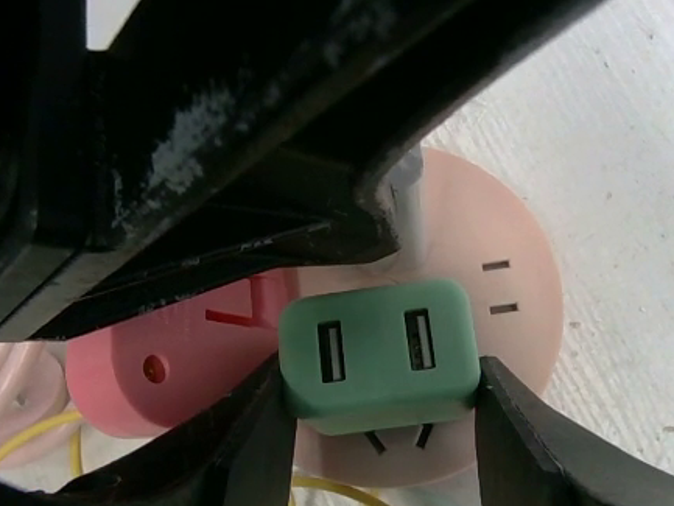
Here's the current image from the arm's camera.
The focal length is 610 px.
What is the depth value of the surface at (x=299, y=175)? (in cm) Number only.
8.0
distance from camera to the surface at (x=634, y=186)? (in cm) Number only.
19.4
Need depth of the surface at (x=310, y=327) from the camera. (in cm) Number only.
12.2
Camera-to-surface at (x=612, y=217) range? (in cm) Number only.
19.3
